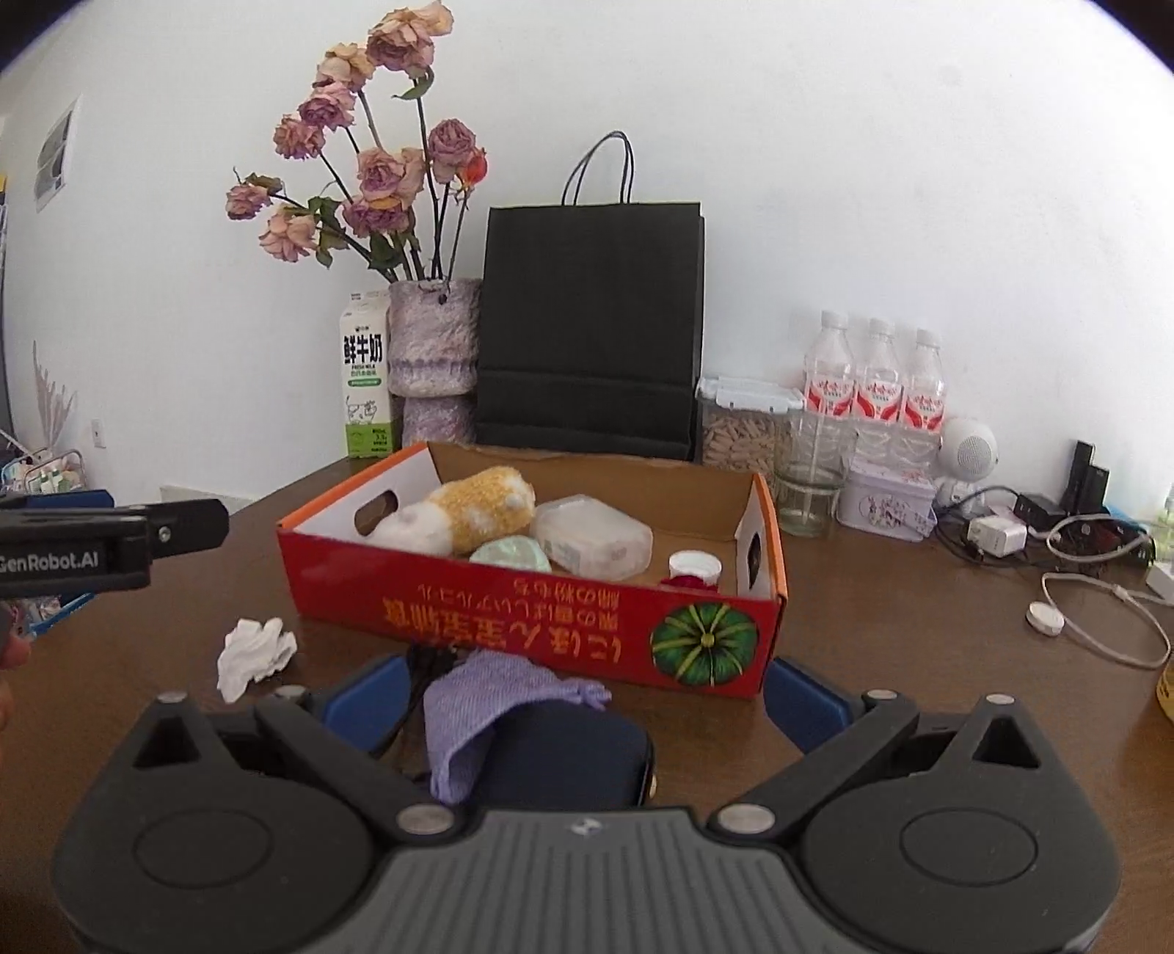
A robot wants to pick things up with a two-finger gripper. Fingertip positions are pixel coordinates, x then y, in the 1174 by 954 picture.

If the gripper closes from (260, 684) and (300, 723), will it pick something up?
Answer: No

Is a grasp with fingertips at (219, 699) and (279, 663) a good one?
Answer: No

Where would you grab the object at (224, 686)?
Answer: [[211, 709], [305, 645]]

